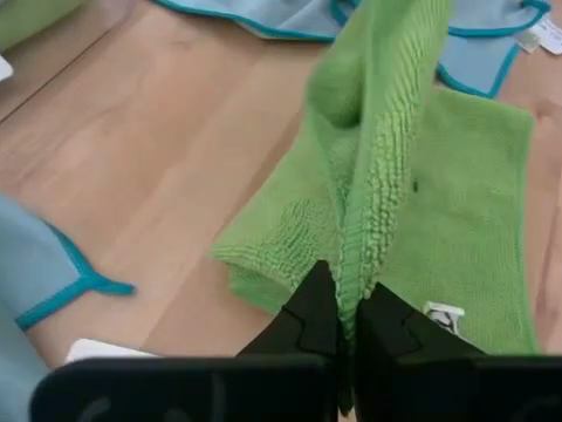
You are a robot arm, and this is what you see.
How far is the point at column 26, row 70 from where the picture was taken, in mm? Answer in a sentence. The distance from the camera to the point at column 26, row 70 is 260 mm.
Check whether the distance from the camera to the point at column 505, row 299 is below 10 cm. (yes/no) No.
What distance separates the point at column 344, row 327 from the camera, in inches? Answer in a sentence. Seen from the camera, the point at column 344, row 327 lies at a depth of 3.3 in.
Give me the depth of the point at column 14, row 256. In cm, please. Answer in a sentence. Relative to the camera, the point at column 14, row 256 sits at a depth of 20.0 cm.
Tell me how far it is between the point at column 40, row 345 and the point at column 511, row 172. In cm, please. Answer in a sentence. The direct distance between the point at column 40, row 345 and the point at column 511, row 172 works out to 29.6 cm.
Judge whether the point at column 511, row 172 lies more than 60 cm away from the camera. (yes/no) No.
